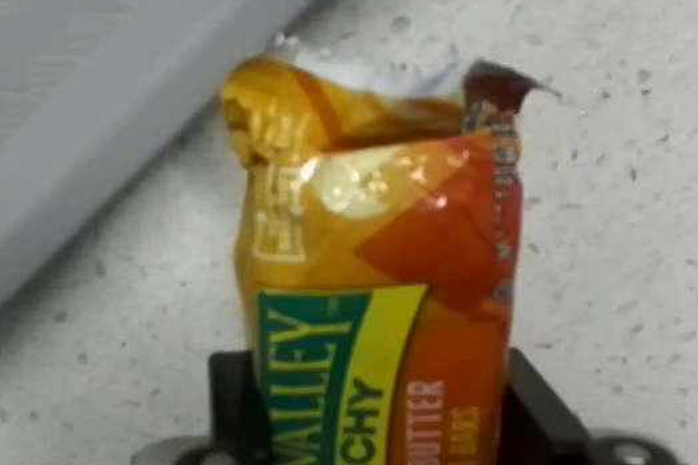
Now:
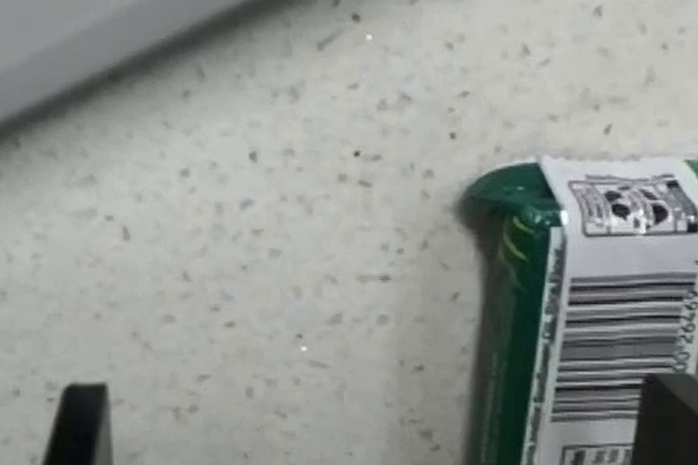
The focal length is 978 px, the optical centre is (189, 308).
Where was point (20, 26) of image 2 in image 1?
out of view
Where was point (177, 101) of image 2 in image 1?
out of view
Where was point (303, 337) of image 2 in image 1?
out of view
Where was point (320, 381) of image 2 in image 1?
out of view
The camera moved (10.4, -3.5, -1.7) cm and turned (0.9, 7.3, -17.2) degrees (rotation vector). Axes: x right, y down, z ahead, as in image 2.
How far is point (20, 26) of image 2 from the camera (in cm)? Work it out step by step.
In image 1: out of view, so can't triangulate
Depth ≈ 17.8 cm
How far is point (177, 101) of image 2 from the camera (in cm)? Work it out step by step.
In image 1: out of view, so can't triangulate
Depth ≈ 19.5 cm
